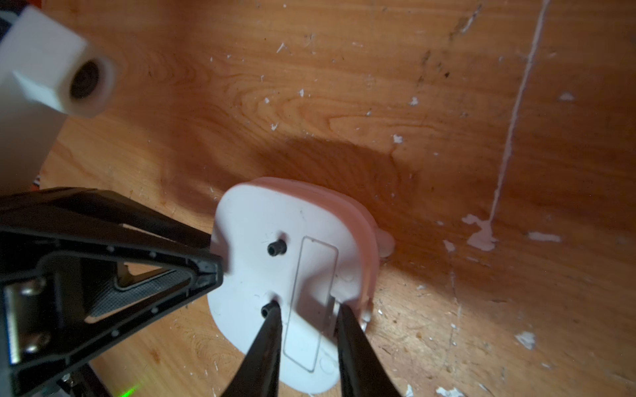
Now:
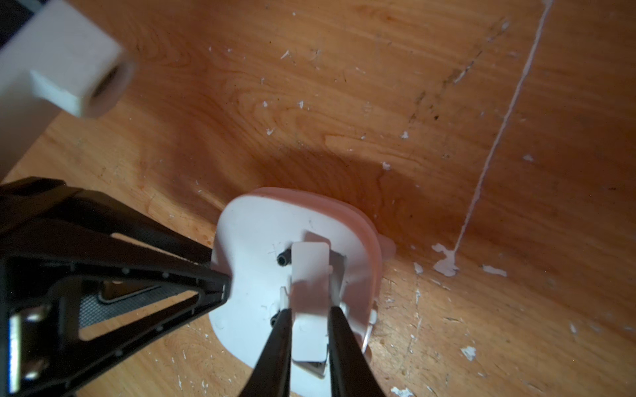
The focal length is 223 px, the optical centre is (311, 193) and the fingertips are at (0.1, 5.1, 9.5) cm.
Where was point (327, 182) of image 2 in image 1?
[337, 167]
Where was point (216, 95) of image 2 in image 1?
[221, 101]
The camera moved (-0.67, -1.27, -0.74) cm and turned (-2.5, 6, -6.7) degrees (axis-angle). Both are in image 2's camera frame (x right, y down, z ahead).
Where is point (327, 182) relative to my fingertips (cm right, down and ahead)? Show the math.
In image 1: (337, 167)
Lens distortion: small
With the camera's turn undone = (337, 167) rotated by (2.5, -6, 6.7) degrees = (317, 159)
Disparity in y = 159 - 182 = -23 px
Pixels from centre = 159 - 193 = -34 px
Depth = (focal length · move down - pixels from centre · move ahead) / disparity = (223 · (-1.27) - (-34) · (-0.74)) / (-23) = (-283.21 - 25.16) / (-23) = -308.37 / (-23) = 13.4 cm
Right of the camera = (x - centre x) · depth / focal length = (327 - 311) · 13.4 / 223 = 1.0 cm
Down from the camera = (y - centre y) · depth / focal length = (182 - 193) · 13.4 / 223 = -0.7 cm
From the fingertips = (right, down, depth) - fingertips = (1.0, -0.7, 13.4) - (0.1, 5.1, 9.5) = (0.9, -5.8, 3.9) cm
Between the fingers? no
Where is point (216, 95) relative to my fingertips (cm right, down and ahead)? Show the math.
In image 1: (221, 101)
Lens distortion: small
With the camera's turn undone = (221, 101) rotated by (2.5, -6, 6.7) degrees = (203, 73)
Disparity in y = 73 - 95 = -22 px
Pixels from centre = 73 - 193 = -120 px
Depth = (focal length · move down - pixels from centre · move ahead) / disparity = (223 · (-1.27) - (-120) · (-0.74)) / (-22) = (-283.21 - 88.8) / (-22) = -372.01 / (-22) = 16.9 cm
Right of the camera ≈ -7.2 cm
Down from the camera ≈ -7.0 cm
From the fingertips = (right, down, depth) - fingertips = (-7.2, -7.0, 16.9) - (0.1, 5.1, 9.5) = (-7.3, -12.1, 7.4) cm
Between the fingers? no
